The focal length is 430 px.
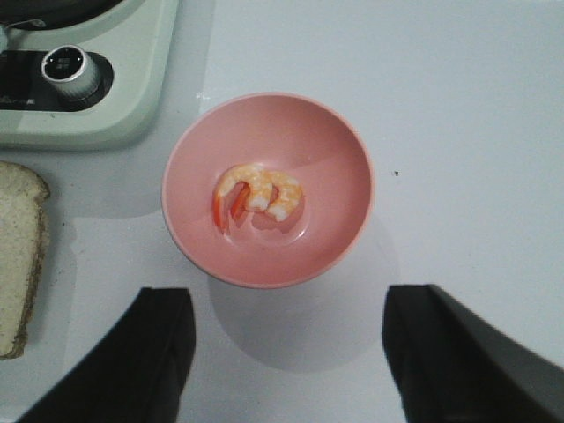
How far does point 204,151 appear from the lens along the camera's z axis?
0.31m

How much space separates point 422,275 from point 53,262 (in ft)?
0.89

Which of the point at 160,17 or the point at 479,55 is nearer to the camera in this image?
the point at 160,17

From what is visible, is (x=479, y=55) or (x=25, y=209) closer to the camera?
(x=25, y=209)

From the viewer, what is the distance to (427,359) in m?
0.09

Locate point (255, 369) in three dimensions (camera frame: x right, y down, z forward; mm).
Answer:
(-16, 111, 288)

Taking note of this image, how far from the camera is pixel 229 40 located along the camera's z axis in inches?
15.48

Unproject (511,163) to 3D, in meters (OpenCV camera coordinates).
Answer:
(0.176, -0.029, 0.333)

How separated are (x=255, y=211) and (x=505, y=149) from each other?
199mm

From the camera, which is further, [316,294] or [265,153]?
[265,153]

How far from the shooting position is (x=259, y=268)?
0.29m

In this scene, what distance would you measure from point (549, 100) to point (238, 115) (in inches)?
9.87

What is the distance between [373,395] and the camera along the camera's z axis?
0.913ft

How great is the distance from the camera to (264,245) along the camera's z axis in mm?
313

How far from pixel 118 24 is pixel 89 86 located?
0.06 metres

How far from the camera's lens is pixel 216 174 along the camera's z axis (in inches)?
12.65

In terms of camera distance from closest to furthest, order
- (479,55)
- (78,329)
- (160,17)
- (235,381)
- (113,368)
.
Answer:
(113,368) < (235,381) < (78,329) < (160,17) < (479,55)

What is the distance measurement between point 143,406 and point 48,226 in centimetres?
30.7

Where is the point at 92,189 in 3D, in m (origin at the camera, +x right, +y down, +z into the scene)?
(-0.149, -0.009, 0.346)

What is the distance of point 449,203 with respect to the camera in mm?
324

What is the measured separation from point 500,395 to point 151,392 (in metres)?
0.06

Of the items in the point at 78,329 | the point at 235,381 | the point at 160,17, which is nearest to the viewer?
the point at 235,381

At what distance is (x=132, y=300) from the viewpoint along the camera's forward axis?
31.2 cm
